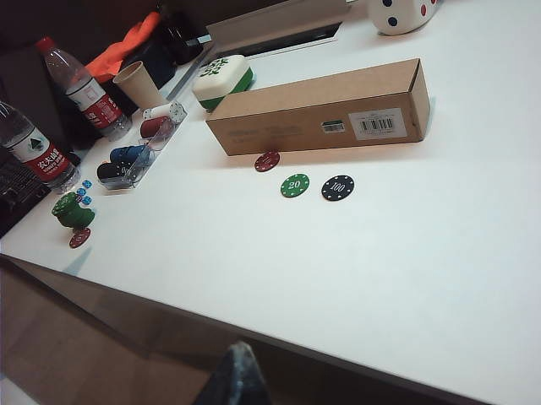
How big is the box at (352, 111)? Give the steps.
Real size: about 29.3 cm
Opposite edges: (216, 138), (428, 97)
Size in the image = sqrt((428 - 216)^2 + (138 - 97)^2) = 216 px
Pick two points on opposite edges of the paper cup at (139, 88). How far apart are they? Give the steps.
Real size: about 6.0 cm
Opposite edges: (129, 96), (152, 81)
Size in the image = sqrt((152 - 129)^2 + (96 - 81)^2) = 27 px
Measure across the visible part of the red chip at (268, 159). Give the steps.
Real size: about 3.9 cm
Opposite edges: (255, 169), (278, 153)
Size in the image = sqrt((278 - 255)^2 + (169 - 153)^2) = 28 px
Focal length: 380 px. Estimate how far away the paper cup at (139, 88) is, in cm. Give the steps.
Distance from the camera = focal length * real size / size in the image = 380 * 6.0 / 27 = 84.4 cm
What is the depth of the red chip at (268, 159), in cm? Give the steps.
Distance from the camera = focal length * real size / size in the image = 380 * 3.9 / 28 = 52.9 cm
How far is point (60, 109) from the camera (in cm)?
78.3
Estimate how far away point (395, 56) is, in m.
0.579
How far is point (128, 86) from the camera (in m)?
0.811
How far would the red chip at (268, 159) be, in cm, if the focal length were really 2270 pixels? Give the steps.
Distance from the camera = focal length * real size / size in the image = 2270 * 3.9 / 28 = 316.2 cm
